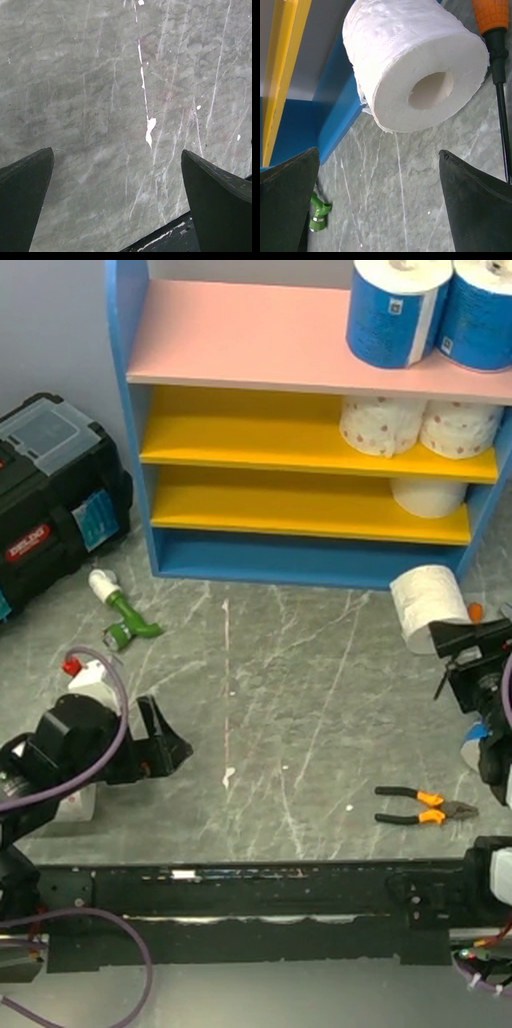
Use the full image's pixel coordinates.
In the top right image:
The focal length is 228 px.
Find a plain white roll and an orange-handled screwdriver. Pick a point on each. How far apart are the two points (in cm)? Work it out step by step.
Plain white roll: pixel (417, 68), depth ≈ 16.2 cm
Orange-handled screwdriver: pixel (498, 63), depth ≈ 17.9 cm
Difference in the image plane ≈ 6.7 cm
Depth difference = 17.9 − 16.2 = 1.7 cm
Distance = √(difference in the image plane² + depth difference²) = √(6.7² + 1.7²) = 6.9 cm
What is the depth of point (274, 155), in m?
0.544
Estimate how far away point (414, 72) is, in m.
0.164
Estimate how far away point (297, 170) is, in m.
0.115
